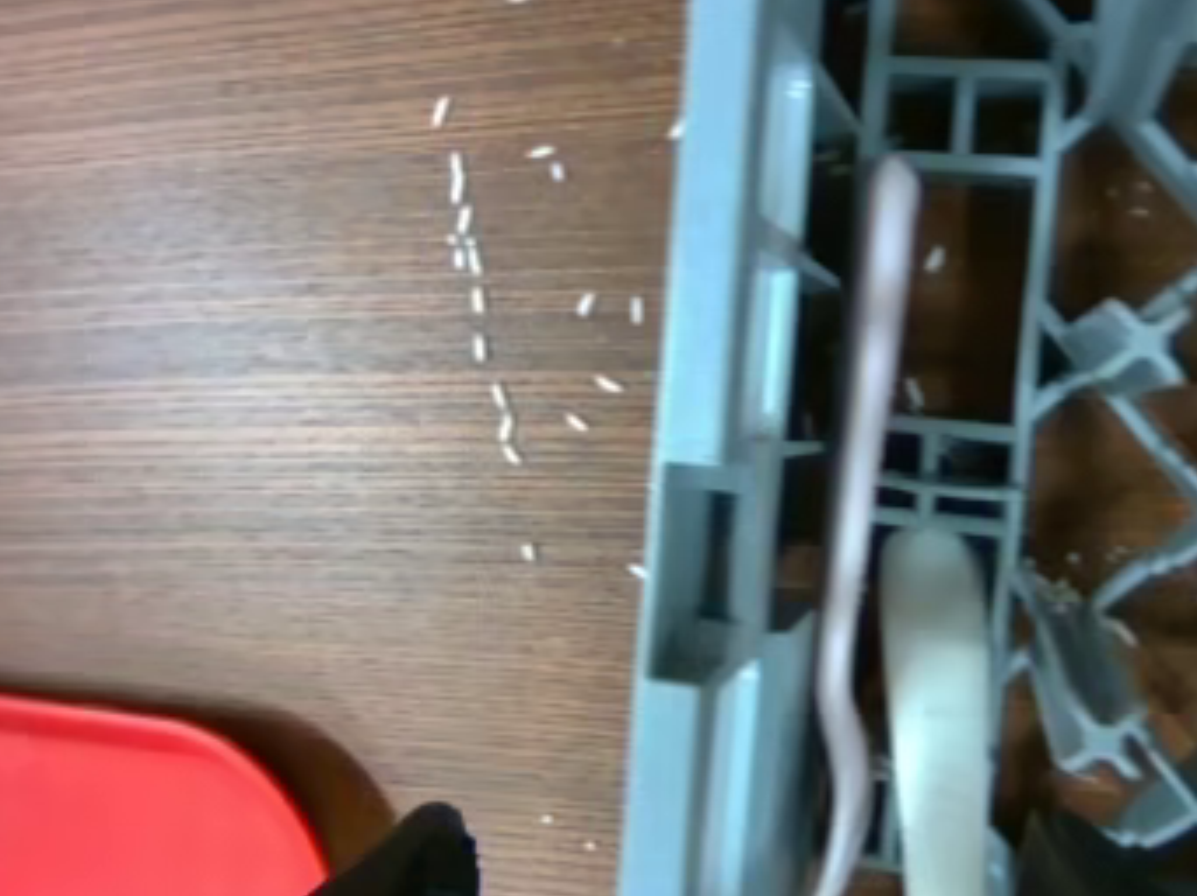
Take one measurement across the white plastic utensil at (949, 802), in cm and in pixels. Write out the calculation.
Real size ≈ 1.7 cm
Edges: (898, 805), (989, 801)
Size in pixels = √((989 − 898)² + (805 − 801)²) = 91 px
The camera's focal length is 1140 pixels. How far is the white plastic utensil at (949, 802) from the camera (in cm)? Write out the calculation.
Depth = focal length × real size / size in pixels = 1140 × 1.7 / 91 = 21.3 cm
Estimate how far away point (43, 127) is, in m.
0.291
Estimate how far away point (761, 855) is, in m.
0.192
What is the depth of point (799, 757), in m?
0.220
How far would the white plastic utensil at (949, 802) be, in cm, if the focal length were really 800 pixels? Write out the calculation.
Depth = focal length × real size / size in pixels = 800 × 1.7 / 91 = 14.9 cm
